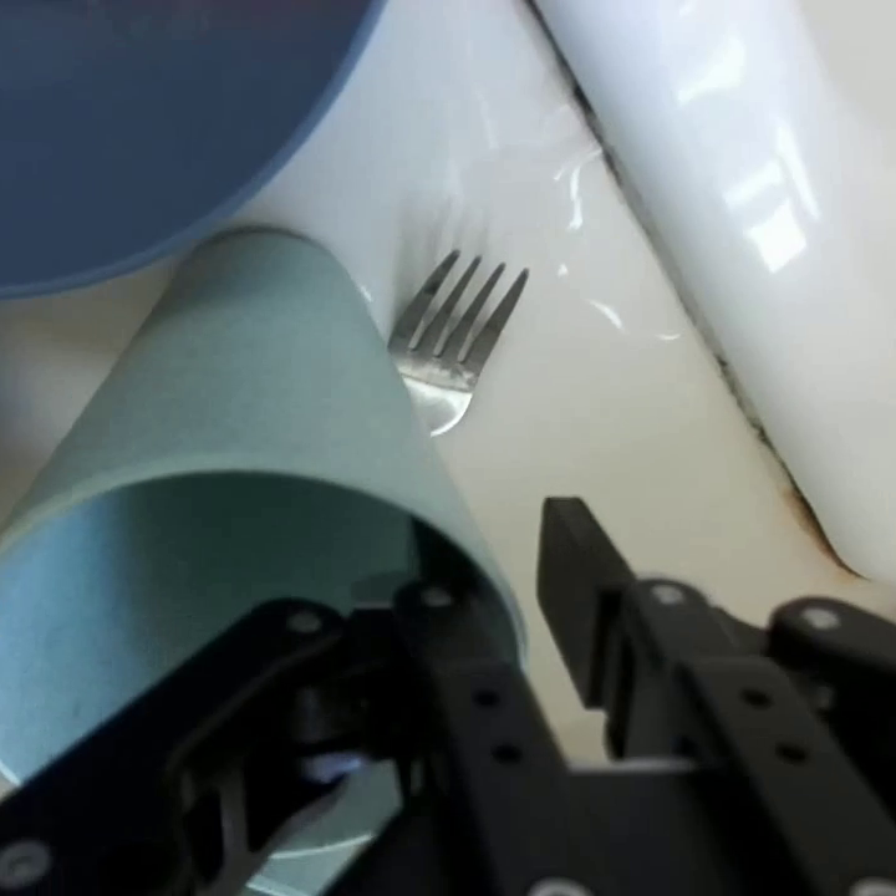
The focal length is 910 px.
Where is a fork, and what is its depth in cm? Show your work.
Pixel: (438, 346)
Edge pixels: (401, 315), (488, 356)
Apparent size = sqrt((488 - 401)^2 + (356 - 315)^2) = 96 px
True size ≈ 2.6 cm
Distance from the camera = focal length * true size / apparent size = 910 * 2.6 / 96 = 24.6 cm
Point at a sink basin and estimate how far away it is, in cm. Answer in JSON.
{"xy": [870, 147], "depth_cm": 20.9}
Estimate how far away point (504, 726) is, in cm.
9.3
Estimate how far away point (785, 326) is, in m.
0.23
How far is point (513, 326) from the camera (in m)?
0.25
